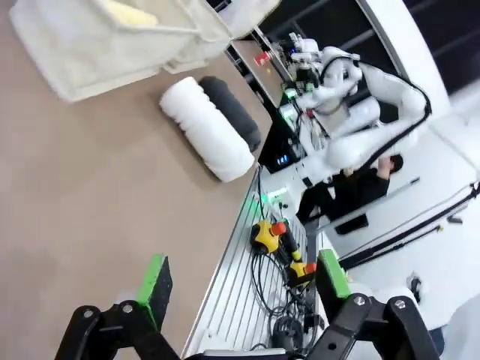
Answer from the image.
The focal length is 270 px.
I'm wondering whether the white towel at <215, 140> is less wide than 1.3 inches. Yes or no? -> No
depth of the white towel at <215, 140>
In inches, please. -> 18.8
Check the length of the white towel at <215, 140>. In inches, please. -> 8.2
